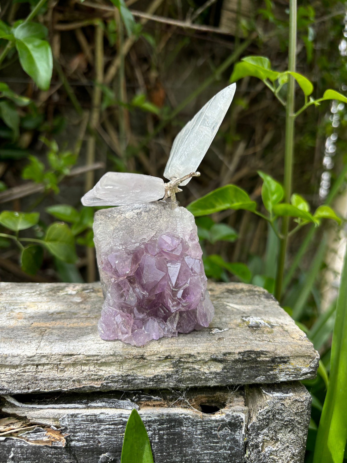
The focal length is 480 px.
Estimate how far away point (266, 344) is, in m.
0.228
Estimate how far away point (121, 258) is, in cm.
22.7
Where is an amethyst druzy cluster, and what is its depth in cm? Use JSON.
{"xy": [154, 290], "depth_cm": 22.8}
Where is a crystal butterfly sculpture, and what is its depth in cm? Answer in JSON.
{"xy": [154, 243], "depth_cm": 23.5}
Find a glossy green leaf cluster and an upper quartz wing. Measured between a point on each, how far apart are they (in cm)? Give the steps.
Glossy green leaf cluster: at (269, 203), depth ≈ 27.2 cm
Upper quartz wing: at (198, 135), depth ≈ 23.0 cm
Offset in the image plane ≈ 5.2 cm
Depth offset = 27.2 − 23.0 = 4.2 cm
Distance = √(offset in the image plane² + depth offset²) = √(5.2² + 4.2²) = 6.7 cm
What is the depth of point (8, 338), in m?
0.230
